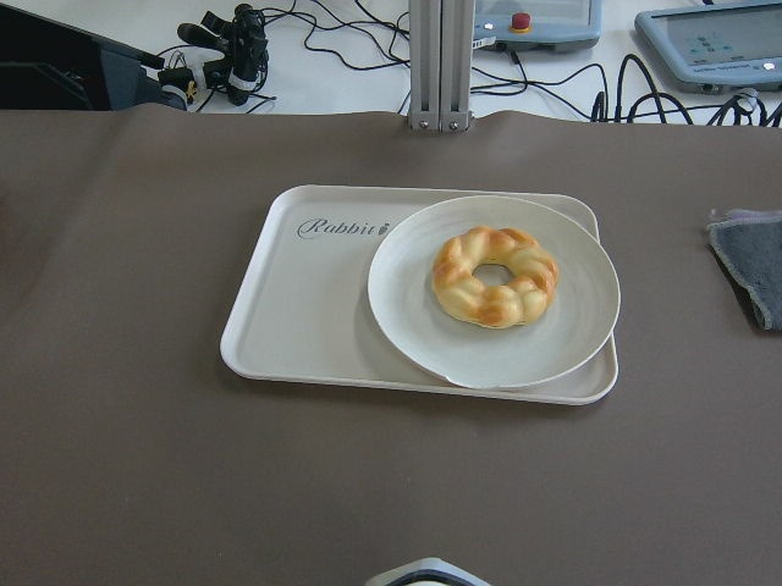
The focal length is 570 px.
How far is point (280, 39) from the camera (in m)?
1.01
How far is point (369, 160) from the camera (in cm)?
60.4
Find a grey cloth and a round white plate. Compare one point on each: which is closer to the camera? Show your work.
Grey cloth: pixel (745, 241), depth ≈ 49.2 cm
Round white plate: pixel (477, 357), depth ≈ 43.7 cm
Comparison: 43.7 < 49.2
Answer: round white plate
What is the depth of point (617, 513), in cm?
36.4
